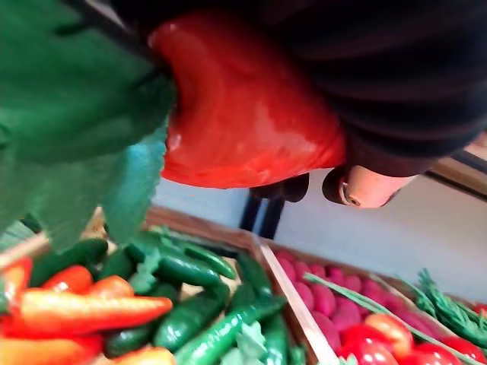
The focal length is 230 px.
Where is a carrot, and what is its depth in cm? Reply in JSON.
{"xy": [243, 113], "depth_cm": 7.3}
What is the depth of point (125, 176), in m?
0.08
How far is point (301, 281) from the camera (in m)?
0.40
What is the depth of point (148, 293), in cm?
23.3
